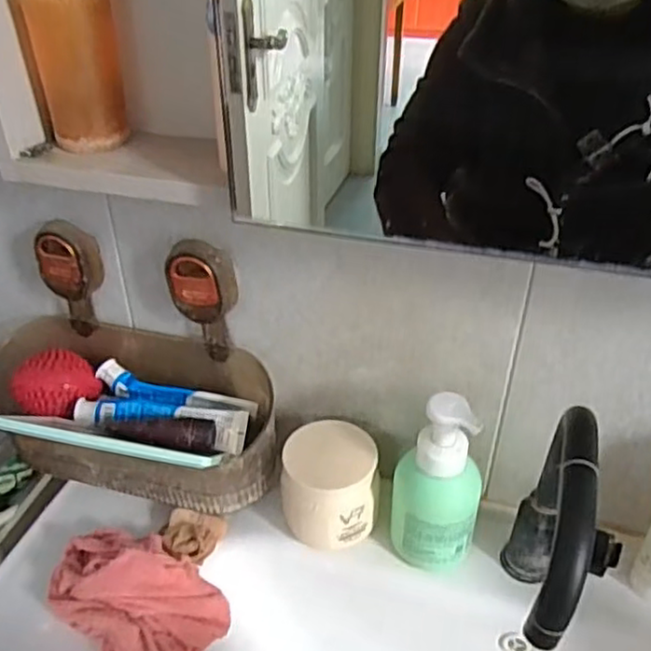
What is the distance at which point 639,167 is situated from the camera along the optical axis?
77.4cm

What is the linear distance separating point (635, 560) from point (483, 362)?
0.812ft

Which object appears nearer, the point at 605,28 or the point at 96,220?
the point at 96,220

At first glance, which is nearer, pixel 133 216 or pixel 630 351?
pixel 630 351

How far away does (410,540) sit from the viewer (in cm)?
64.0

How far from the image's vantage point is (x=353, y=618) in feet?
2.250

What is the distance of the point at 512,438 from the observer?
0.672 m

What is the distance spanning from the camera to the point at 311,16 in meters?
1.940

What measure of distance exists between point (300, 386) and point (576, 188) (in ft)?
1.317

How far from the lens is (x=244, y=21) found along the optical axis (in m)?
1.423

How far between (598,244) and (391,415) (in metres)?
0.340

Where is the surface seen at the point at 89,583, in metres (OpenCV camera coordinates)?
(-0.211, 0.230, 0.584)

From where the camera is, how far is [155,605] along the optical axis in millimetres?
583

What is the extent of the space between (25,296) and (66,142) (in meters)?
0.283

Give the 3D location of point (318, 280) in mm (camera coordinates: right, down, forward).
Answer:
(-8, -41, 633)

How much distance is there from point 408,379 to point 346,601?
241 millimetres

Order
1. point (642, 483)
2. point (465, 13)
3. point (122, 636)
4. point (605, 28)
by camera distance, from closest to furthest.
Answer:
point (122, 636) < point (642, 483) < point (605, 28) < point (465, 13)

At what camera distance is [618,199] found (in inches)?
31.42

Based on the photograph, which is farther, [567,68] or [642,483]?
[567,68]

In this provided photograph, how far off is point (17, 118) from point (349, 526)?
46.4cm

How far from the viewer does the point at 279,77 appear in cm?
171.9

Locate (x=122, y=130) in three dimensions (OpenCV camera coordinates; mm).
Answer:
(-167, -159, 557)

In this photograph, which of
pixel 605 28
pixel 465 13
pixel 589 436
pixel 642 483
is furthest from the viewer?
pixel 465 13
